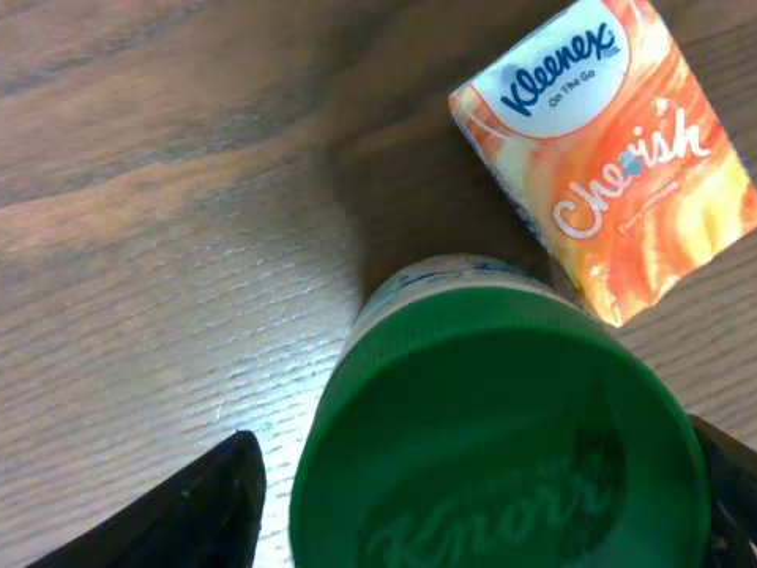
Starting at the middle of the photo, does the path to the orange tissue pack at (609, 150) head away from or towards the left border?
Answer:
away from
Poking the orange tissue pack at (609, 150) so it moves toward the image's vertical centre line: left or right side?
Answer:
right
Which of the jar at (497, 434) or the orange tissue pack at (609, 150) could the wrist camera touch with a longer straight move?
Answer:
the orange tissue pack
